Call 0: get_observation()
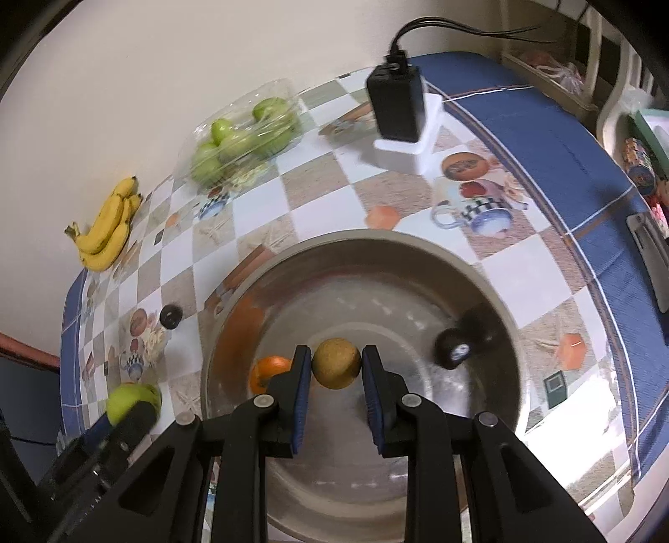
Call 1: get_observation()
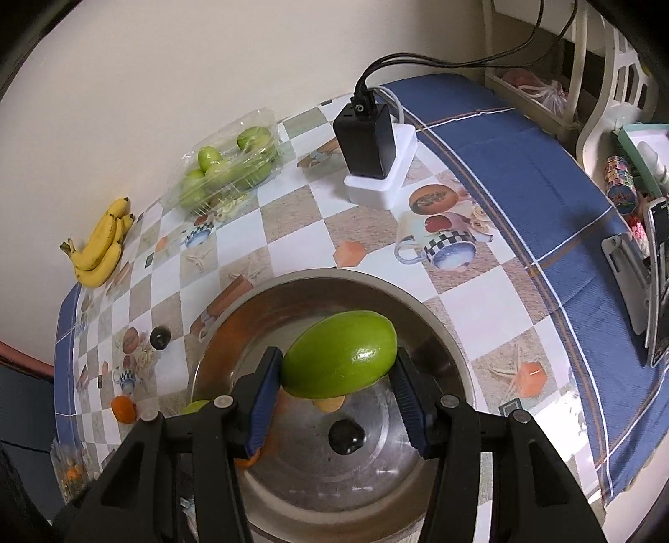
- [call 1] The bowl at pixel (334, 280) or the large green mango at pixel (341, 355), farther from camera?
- the bowl
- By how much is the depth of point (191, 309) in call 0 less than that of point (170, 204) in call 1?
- 4.8 cm
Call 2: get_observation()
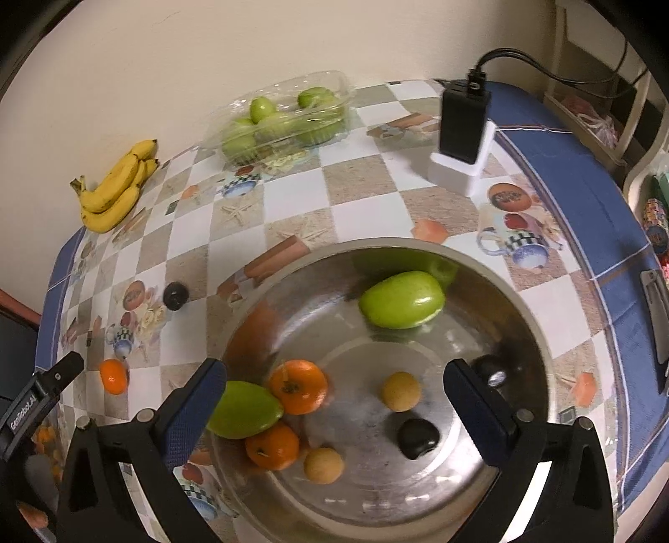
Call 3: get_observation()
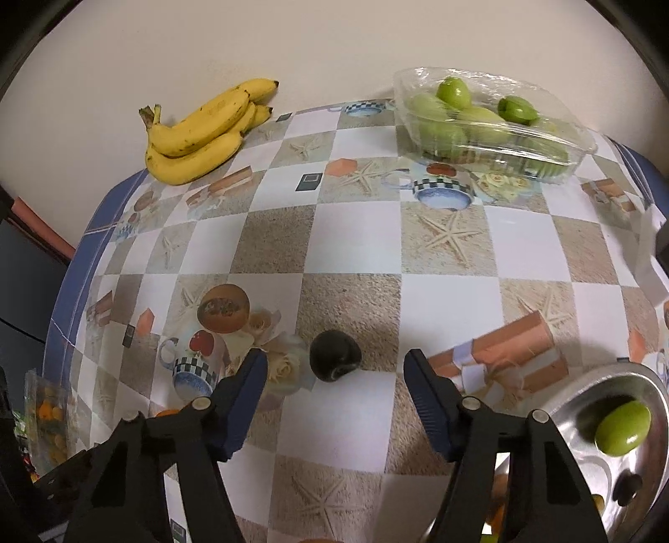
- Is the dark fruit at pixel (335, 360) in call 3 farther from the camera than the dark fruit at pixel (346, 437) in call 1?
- no
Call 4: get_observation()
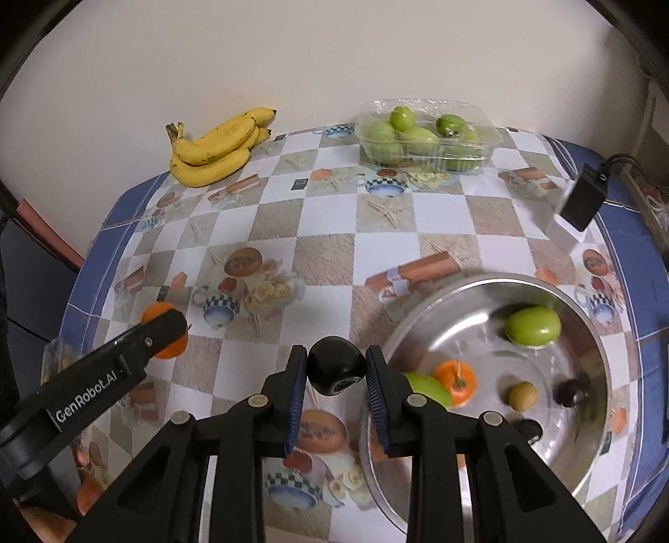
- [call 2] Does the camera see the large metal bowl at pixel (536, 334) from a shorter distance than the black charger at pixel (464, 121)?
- yes
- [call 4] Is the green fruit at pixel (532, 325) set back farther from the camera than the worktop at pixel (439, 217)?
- no
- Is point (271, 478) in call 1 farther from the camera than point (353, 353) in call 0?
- yes
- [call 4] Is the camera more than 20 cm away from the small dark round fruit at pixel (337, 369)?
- no
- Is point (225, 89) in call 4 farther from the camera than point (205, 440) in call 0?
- yes
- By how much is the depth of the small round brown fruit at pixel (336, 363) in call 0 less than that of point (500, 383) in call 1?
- 4.2 cm
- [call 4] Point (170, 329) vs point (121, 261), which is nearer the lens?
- point (170, 329)
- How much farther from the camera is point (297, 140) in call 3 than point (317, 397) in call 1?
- 15.7 cm
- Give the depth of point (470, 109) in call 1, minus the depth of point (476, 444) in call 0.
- 21.8 cm
